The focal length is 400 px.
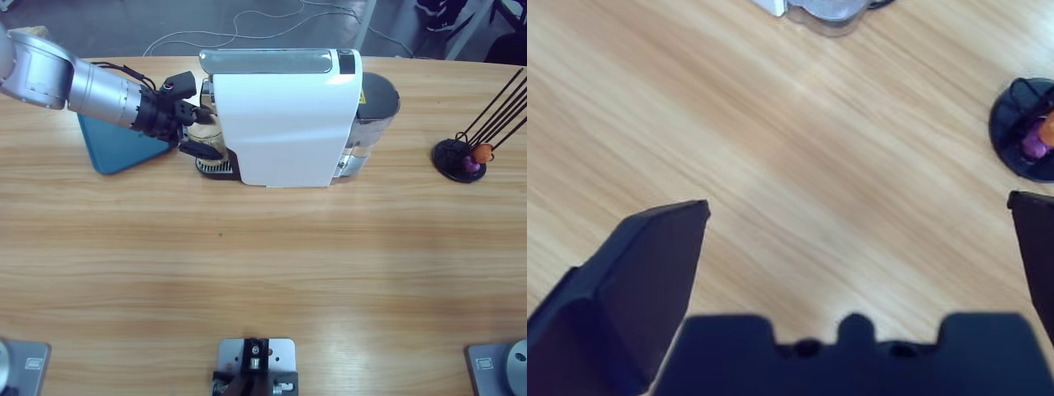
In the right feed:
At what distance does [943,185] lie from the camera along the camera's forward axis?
372mm

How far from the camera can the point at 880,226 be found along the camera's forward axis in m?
0.367

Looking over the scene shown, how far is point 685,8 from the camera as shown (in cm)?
42.8

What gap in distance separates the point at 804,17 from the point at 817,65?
0.152 ft

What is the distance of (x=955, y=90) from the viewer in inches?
15.47

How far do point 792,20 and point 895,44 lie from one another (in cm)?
10.7

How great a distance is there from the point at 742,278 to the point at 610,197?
137mm

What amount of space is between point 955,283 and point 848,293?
0.335 feet

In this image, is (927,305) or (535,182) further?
(535,182)

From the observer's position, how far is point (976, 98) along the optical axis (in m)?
0.390

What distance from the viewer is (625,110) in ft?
1.335

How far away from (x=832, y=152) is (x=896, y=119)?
73mm

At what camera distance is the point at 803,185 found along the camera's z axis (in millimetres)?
381

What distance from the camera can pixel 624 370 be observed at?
0.090 m

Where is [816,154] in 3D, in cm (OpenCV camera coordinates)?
(2.5, -4.2, 38.7)

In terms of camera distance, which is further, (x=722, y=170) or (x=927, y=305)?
(x=722, y=170)

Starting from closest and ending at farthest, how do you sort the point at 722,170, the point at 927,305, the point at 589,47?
the point at 927,305 → the point at 722,170 → the point at 589,47

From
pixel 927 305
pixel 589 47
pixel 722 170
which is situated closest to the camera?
pixel 927 305

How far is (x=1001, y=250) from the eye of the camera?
35.4 centimetres

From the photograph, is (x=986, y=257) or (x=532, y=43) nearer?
(x=986, y=257)

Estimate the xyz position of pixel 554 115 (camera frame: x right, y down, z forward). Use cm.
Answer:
(-21.1, -7.4, 40.9)

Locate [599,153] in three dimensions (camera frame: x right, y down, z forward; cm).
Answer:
(-16.9, -3.9, 39.8)

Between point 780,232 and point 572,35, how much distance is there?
0.273 metres
